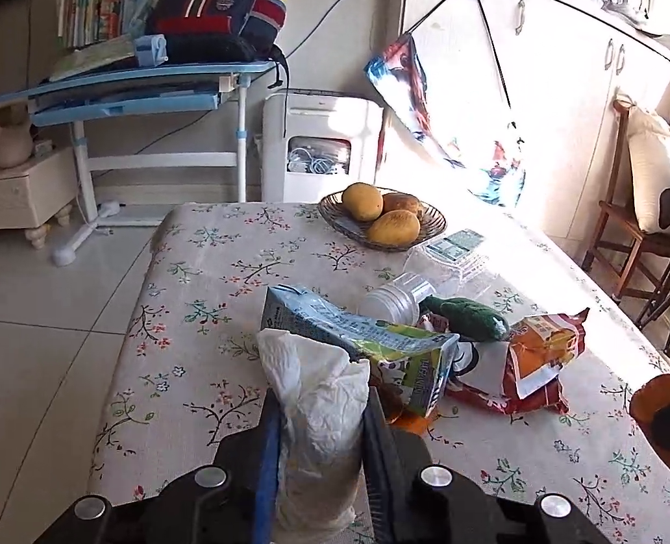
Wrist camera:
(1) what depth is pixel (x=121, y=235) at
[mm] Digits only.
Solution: 1273
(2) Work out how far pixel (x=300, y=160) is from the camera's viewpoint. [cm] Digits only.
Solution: 123.9
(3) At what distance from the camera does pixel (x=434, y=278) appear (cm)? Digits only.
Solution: 30.7
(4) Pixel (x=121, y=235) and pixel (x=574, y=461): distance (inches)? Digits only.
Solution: 56.2
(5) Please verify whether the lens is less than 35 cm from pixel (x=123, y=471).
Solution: yep
